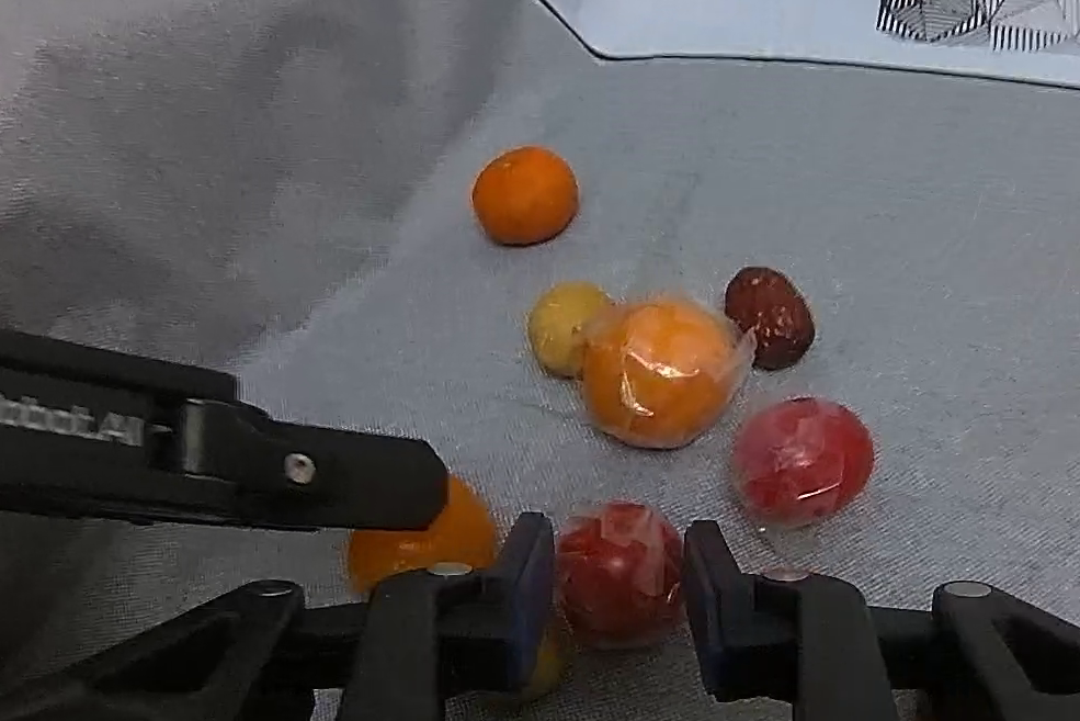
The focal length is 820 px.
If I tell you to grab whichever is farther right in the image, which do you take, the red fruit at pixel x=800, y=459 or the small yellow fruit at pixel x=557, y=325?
the red fruit
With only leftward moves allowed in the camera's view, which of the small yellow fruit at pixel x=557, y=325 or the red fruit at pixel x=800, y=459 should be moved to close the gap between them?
the red fruit
